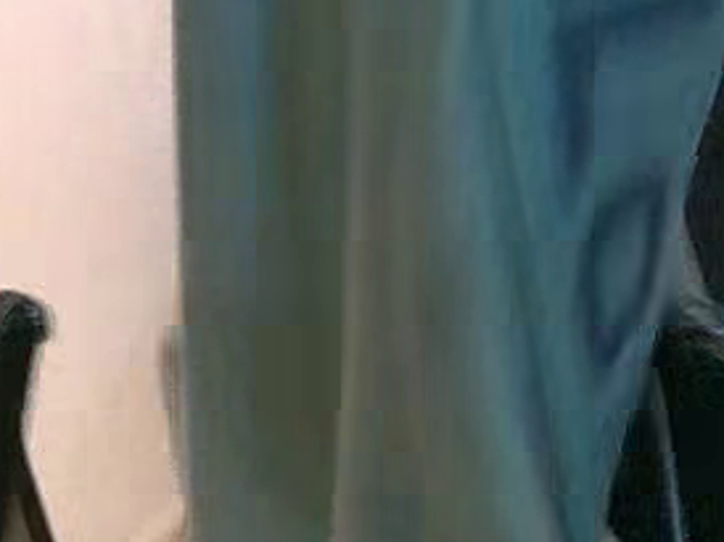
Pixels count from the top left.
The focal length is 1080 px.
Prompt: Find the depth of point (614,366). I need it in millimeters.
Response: About 84 mm.

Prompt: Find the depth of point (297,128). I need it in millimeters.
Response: About 92 mm.

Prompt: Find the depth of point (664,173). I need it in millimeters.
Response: About 85 mm.

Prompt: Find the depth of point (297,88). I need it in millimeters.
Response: About 92 mm.

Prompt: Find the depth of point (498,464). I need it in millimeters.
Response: About 80 mm.

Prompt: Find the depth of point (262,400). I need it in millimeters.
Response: About 99 mm.

